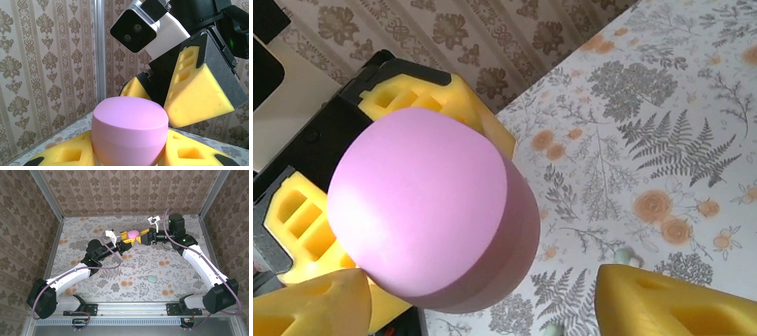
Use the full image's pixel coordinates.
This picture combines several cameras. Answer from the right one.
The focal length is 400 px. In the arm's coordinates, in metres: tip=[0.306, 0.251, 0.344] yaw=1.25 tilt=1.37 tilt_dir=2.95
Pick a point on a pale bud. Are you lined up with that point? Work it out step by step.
Pale bud: at (622, 253)
Spot straight below the gripper: (484, 285)
Offset right in the image ≈ -0.028 m (as if seen from straight overhead; perspective puts the point's pixel right of the landing spot)
Offset up in the image ≈ 0.201 m
Image right, in the arm's axes = (cos(yaw), sin(yaw)) = (cos(1.25), sin(1.25)) = (0.315, 0.949)
Image up, in the arm's axes = (-sin(yaw), cos(yaw)) = (-0.949, 0.315)
Move = offset right × image right + offset up × image up = -0.028 × (0.315, 0.949) + 0.201 × (-0.949, 0.315) = (-0.200, 0.037) m
Goal = tip + move = (0.306, 0.251) + (-0.200, 0.037) = (0.106, 0.288) m
Length of the move = √((-0.200)² + 0.037²) = 0.203 m
Lined up (within 0.02 m)? 0.203 ≥ 0.02, so no
